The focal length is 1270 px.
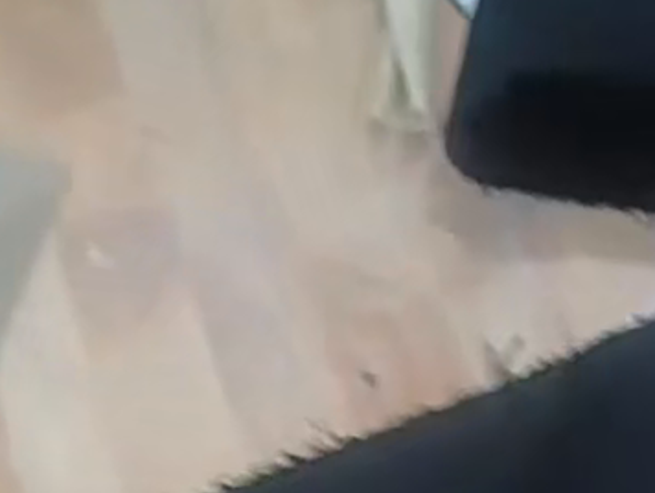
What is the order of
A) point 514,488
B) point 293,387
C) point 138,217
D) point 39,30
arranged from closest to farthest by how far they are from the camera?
point 514,488, point 293,387, point 138,217, point 39,30

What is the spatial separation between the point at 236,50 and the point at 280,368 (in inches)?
7.52

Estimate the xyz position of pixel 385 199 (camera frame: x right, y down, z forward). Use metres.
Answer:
(0.027, -0.022, 0.601)

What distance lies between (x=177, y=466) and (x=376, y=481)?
85 mm

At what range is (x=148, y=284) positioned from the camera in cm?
58.9

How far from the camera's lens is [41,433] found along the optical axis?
55.2 centimetres

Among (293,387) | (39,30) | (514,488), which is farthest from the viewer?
(39,30)

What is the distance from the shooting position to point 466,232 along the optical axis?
0.584 meters

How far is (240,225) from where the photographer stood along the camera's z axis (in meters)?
0.603

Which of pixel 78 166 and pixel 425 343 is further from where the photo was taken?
pixel 78 166

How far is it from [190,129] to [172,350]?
0.126 metres

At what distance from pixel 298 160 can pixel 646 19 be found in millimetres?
179

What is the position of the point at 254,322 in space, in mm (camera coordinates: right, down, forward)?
(-32, 34, 573)

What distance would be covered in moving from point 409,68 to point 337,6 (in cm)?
7.0

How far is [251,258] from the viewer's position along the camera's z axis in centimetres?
59.2

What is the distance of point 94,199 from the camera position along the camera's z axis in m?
0.616

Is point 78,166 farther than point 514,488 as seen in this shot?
Yes

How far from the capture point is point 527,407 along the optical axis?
0.518 meters

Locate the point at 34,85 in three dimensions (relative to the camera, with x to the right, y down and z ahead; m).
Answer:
(-0.150, -0.082, 0.668)

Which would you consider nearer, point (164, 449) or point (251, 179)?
point (164, 449)

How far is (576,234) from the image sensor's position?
1.905ft

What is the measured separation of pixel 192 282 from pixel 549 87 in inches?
7.26

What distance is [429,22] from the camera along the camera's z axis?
2.105ft
